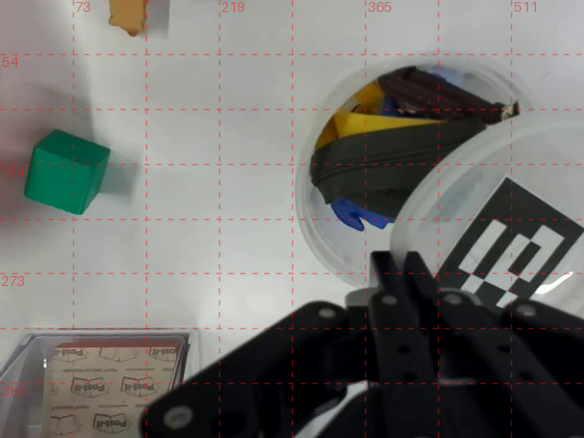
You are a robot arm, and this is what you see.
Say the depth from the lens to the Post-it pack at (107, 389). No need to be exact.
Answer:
299 mm.
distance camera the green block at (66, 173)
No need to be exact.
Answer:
233 mm.
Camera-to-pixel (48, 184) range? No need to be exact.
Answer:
235 mm.
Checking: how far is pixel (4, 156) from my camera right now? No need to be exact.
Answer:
260 mm.
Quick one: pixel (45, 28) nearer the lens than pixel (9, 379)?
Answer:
Yes.
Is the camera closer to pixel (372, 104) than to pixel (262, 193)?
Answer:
Yes.
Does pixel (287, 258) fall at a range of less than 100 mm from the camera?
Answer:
No.
